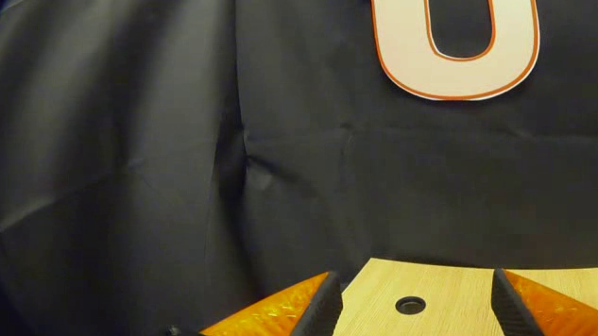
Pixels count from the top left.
Report the point-to-point distance between point <333, 0> and point <191, 86>. I need it in inches.
=> 13.5 inches
Say the depth of point <236, 93>. I need it in inches.
=> 23.8 inches
Depth to point <496, 258>, please. I need it in inches.
=> 18.5 inches
